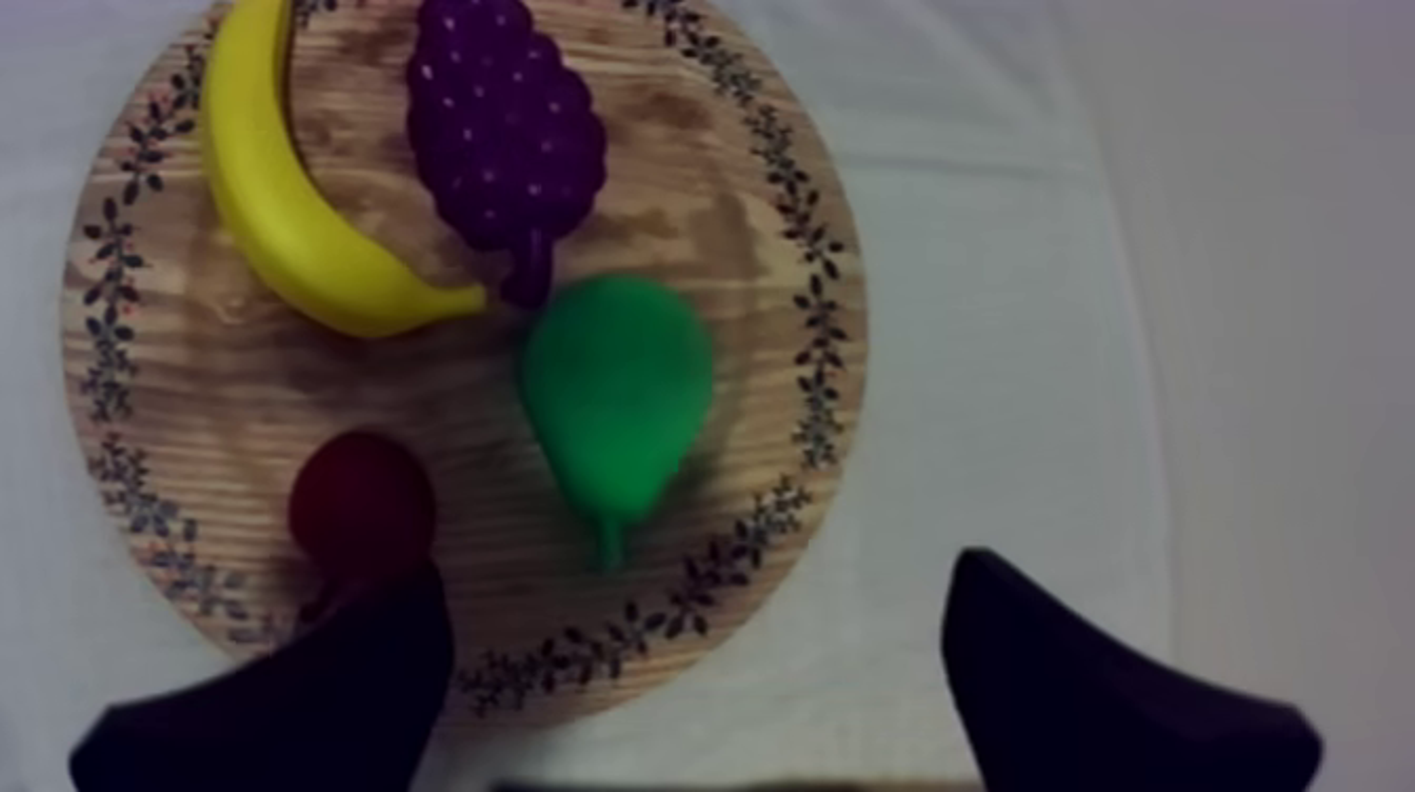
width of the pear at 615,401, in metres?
0.060 m
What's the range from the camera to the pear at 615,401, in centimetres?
24.2 cm
